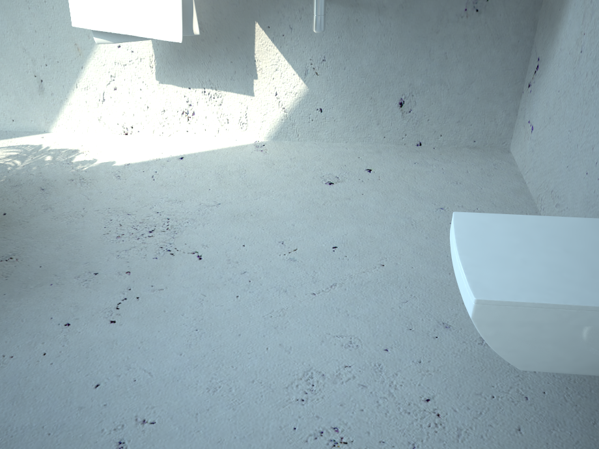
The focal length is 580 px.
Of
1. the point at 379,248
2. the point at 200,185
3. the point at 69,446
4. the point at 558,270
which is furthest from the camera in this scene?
the point at 200,185

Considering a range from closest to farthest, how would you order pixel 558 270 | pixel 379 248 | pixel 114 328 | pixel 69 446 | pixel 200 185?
pixel 558 270, pixel 69 446, pixel 114 328, pixel 379 248, pixel 200 185

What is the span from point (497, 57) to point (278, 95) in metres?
0.85

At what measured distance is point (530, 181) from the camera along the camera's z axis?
2.10 metres

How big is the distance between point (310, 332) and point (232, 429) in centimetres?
34

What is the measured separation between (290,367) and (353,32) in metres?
1.33

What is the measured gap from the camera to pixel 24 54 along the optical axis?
91.7 inches

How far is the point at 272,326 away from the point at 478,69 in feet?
4.37

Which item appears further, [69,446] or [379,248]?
[379,248]

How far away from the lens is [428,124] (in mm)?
2349

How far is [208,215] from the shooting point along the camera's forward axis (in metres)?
1.97

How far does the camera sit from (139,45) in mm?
2267

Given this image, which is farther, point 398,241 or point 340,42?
point 340,42

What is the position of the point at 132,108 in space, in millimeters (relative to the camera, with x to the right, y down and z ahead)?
(-706, -489, 2424)

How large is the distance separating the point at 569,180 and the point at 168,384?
1285 millimetres

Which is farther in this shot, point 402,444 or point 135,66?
point 135,66

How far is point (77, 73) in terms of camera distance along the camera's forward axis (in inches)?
92.8

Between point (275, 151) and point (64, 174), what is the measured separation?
0.82 metres

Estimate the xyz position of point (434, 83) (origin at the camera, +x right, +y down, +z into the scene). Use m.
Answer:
(0.53, -0.55, 2.25)

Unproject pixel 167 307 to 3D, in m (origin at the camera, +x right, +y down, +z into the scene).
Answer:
(-0.36, 0.23, 1.59)

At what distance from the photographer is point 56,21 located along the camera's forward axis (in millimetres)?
2242

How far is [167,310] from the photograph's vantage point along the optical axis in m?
1.58

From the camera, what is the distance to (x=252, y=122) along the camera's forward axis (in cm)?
241
